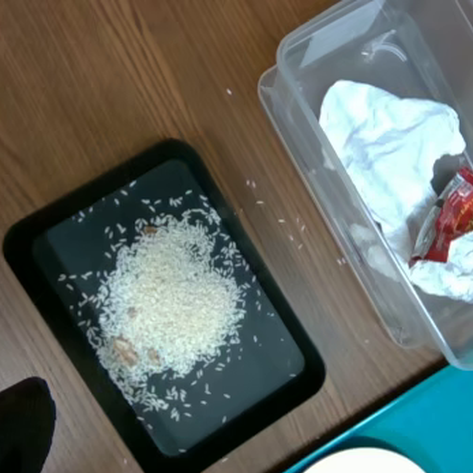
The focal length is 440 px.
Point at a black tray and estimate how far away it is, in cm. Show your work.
Position in the image: (57, 243)
Opposite edges: (87, 184), (249, 436)
Size in pixels = √((249 - 87)² + (436 - 184)²) = 300 px
Physical size ≈ 28.8 cm
Depth = focal length × physical size / size in pixels = 440 × 28.8 / 300 = 42.2 cm
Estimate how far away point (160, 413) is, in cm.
42.2
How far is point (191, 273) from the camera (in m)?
0.43
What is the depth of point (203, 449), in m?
0.43
